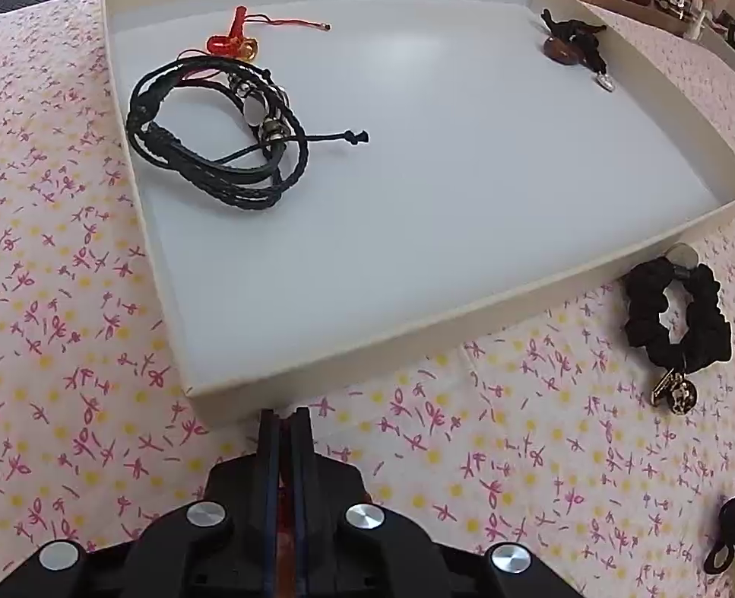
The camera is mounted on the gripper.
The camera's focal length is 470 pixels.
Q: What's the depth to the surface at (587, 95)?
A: Approx. 26.1 centimeters.
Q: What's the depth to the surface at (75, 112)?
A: Approx. 17.6 centimeters.
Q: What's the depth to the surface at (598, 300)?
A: Approx. 17.6 centimeters.
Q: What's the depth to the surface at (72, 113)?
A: Approx. 17.6 centimeters.
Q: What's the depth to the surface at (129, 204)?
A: Approx. 15.5 centimeters.
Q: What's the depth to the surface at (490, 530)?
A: Approx. 12.4 centimeters.
